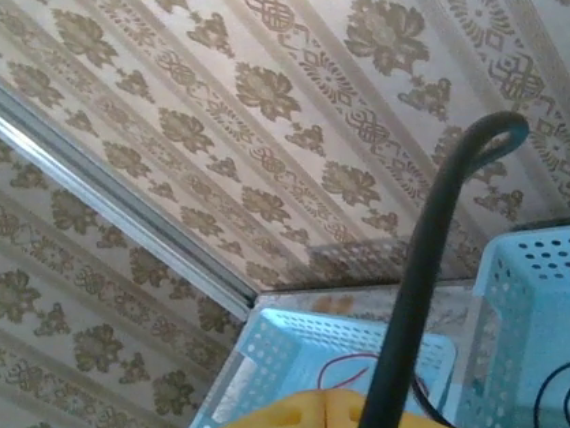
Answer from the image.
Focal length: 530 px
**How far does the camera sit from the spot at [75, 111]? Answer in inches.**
~25.9 in.

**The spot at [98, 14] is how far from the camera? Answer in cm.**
~50.2 cm.

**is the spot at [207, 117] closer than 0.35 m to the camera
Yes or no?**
No.

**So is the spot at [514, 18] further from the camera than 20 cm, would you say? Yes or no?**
Yes.

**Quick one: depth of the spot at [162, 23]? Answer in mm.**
~480 mm.

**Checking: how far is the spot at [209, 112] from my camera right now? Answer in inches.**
~21.9 in.

